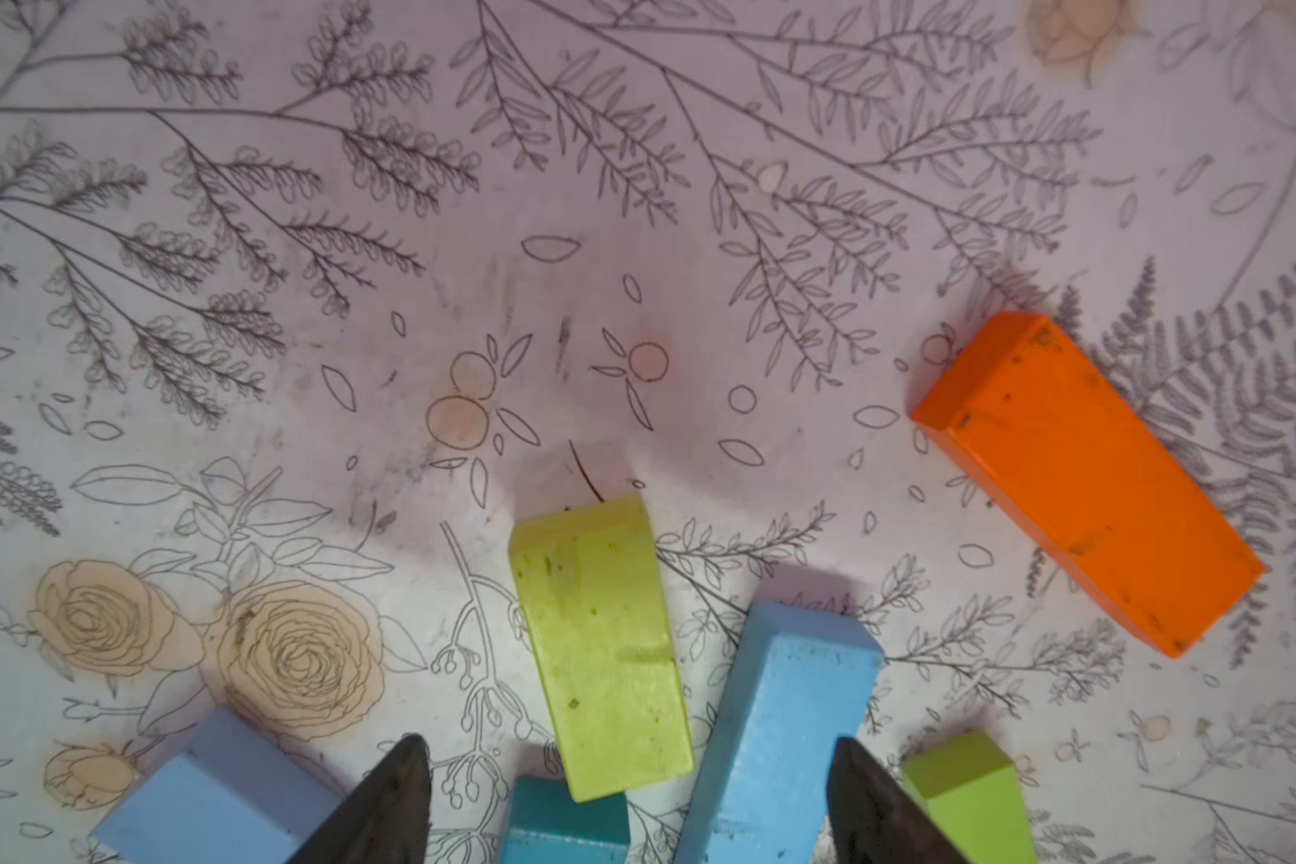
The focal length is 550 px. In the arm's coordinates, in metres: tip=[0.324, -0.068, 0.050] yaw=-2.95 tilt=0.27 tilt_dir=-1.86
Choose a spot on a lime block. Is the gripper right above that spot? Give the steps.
Lime block: at (605, 652)
Going straight down, the gripper lands at: (620, 670)
Error right in the picture ≈ -0.002 m
Error up in the picture ≈ 0.004 m
Picture right, in the arm's axes = (cos(yaw), sin(yaw)) = (cos(-2.95), sin(-2.95)) = (-0.982, -0.190)
Picture up, in the arm's axes = (-sin(yaw), cos(yaw)) = (0.190, -0.982)
Move = error right × picture right + error up × picture up = -0.002 × (-0.982, -0.190) + 0.004 × (0.190, -0.982) = (0.003, -0.004) m
Target = tip + move = (0.324, -0.068) + (0.003, -0.004) = (0.327, -0.072) m
Distance to move = √(0.003² + (-0.004)²) = 0.005 m
Lined up (within 0.02 m)? 0.005 < 0.02, so yes
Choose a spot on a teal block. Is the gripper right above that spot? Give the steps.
Teal block: at (559, 849)
Going straight down, the gripper lands at: (620, 670)
Error right in the picture ≈ -0.014 m
Error up in the picture ≈ -0.044 m
Picture right, in the arm's axes = (cos(yaw), sin(yaw)) = (cos(-2.95), sin(-2.95)) = (-0.982, -0.190)
Picture up, in the arm's axes = (-sin(yaw), cos(yaw)) = (0.190, -0.982)
Move = error right × picture right + error up × picture up = -0.014 × (-0.982, -0.190) + (-0.044) × (0.190, -0.982) = (0.005, 0.046) m
Target = tip + move = (0.324, -0.068) + (0.005, 0.046) = (0.329, -0.022) m
Distance to move = √(0.005² + 0.046²) = 0.046 m
Lined up (within 0.02 m)? 0.046 ≥ 0.02, so no
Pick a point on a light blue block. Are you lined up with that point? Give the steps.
Light blue block: at (771, 752)
Going straight down, the gripper lands at: (620, 670)
Error right in the picture ≈ 0.036 m
Error up in the picture ≈ -0.024 m
Picture right, in the arm's axes = (cos(yaw), sin(yaw)) = (cos(-2.95), sin(-2.95)) = (-0.982, -0.190)
Picture up, in the arm's axes = (-sin(yaw), cos(yaw)) = (0.190, -0.982)
Move = error right × picture right + error up × picture up = 0.036 × (-0.982, -0.190) + (-0.024) × (0.190, -0.982) = (-0.040, 0.017) m
Target = tip + move = (0.324, -0.068) + (-0.040, 0.017) = (0.284, -0.051) m
Distance to move = √((-0.040)² + 0.017²) = 0.043 m
Lined up (within 0.02 m)? 0.043 ≥ 0.02, so no
